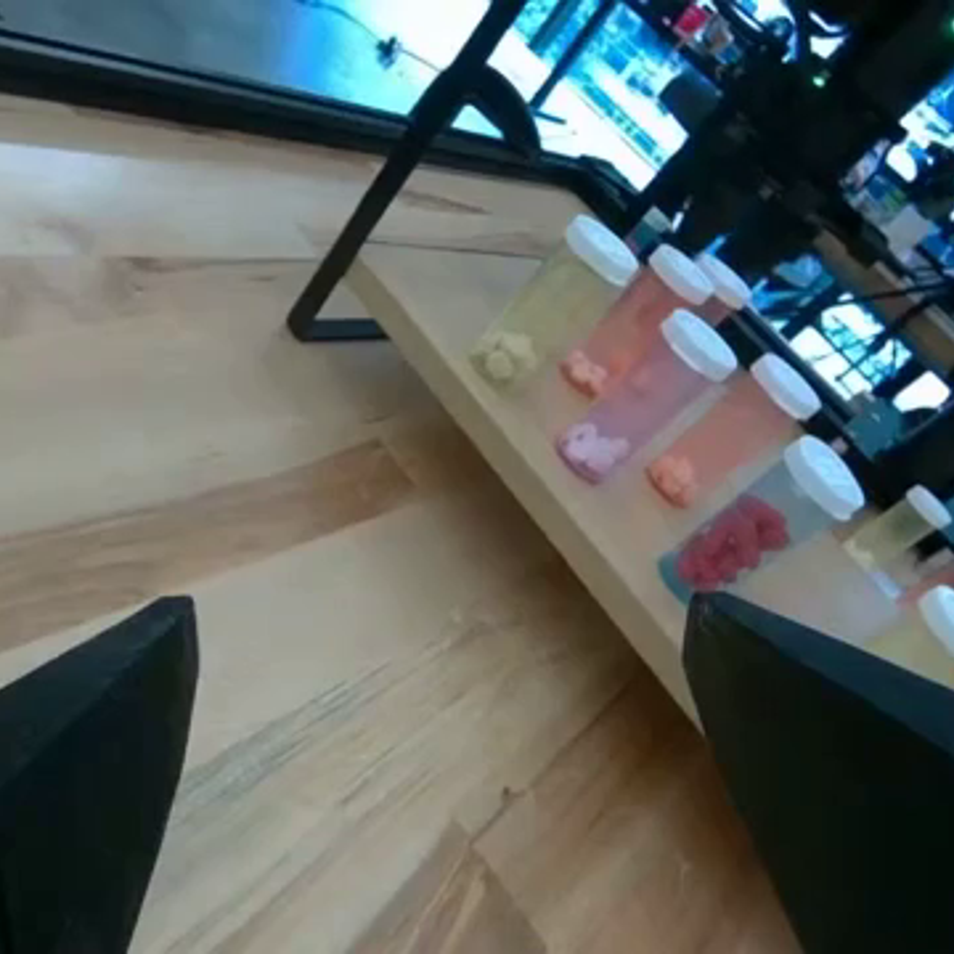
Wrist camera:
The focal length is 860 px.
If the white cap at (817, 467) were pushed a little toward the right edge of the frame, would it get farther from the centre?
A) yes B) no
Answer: A)
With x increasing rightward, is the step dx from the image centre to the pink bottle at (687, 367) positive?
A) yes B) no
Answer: A)
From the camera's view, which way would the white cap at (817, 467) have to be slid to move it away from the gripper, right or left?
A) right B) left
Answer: A)
